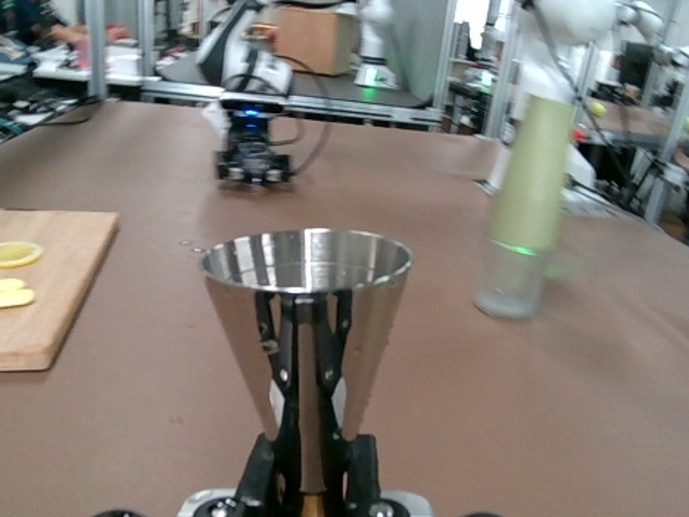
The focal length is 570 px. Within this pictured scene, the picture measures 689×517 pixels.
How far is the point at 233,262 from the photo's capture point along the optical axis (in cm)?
13.2

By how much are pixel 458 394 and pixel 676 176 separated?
5.603 ft

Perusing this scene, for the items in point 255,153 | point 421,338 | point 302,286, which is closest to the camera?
point 302,286

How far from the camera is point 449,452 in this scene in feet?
1.35

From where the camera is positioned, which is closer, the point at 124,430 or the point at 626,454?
the point at 124,430

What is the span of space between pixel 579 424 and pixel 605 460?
0.04 metres

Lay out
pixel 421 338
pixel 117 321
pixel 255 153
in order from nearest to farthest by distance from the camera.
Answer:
pixel 117 321 < pixel 421 338 < pixel 255 153

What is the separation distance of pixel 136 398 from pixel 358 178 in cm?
76.8

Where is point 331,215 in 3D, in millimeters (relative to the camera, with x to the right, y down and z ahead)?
(-19, -67, 891)

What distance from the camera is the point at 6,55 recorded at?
216.6cm

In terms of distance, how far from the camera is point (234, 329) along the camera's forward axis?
0.373 ft

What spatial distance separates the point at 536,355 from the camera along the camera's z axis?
0.56 meters

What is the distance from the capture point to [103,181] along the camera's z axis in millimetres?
915

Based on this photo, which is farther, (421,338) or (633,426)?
(421,338)

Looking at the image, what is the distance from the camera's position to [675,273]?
82.7 cm

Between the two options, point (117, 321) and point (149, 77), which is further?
point (149, 77)

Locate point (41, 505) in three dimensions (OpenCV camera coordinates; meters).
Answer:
(-0.173, 0.142, 0.328)

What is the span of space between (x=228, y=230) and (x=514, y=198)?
0.39 meters

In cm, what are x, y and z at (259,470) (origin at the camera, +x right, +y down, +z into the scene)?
(-2.1, 5.1, 13.9)

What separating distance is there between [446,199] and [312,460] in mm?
967

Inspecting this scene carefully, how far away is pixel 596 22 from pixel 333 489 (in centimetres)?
100.2

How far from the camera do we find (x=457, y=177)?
48.93 inches

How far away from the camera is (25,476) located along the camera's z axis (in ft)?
1.13
